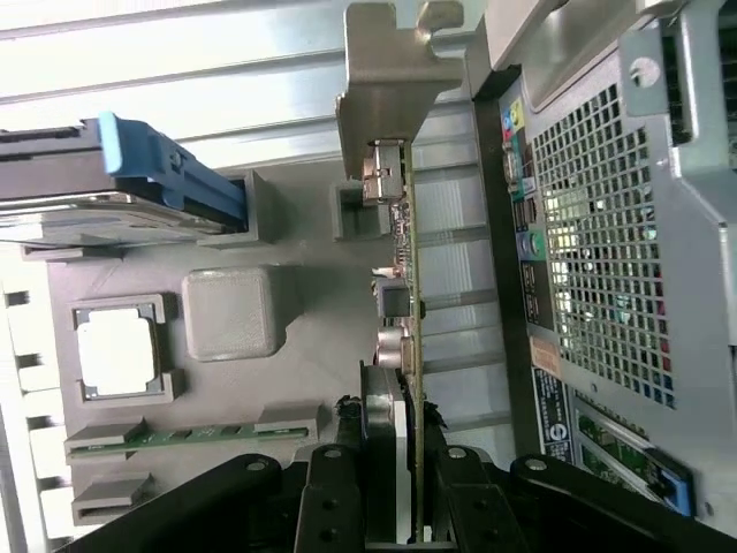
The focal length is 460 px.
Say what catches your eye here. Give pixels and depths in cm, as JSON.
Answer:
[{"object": "gpu", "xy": [403, 288], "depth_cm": 13.1}]

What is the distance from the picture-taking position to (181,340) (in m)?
0.279

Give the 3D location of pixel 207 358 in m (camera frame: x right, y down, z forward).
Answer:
(-0.050, 0.024, 0.141)

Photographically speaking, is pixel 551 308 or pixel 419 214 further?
pixel 419 214

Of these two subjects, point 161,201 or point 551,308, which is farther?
point 551,308

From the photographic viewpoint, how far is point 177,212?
16.7cm

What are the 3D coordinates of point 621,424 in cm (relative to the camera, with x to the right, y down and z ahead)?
(11.1, 6.3, 19.7)

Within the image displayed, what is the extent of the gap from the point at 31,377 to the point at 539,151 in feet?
1.085

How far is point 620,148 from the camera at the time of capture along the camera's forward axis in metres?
0.158

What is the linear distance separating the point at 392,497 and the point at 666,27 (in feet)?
0.508

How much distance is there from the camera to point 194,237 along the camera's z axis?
254 mm

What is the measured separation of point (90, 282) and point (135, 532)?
24.2 cm

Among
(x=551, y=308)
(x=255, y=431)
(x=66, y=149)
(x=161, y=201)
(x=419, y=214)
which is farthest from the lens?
(x=419, y=214)

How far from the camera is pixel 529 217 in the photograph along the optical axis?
0.810 ft

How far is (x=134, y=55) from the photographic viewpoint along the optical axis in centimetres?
28.1

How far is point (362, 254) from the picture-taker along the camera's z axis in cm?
28.2

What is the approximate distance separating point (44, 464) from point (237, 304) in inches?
9.87

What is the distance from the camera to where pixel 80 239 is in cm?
21.3
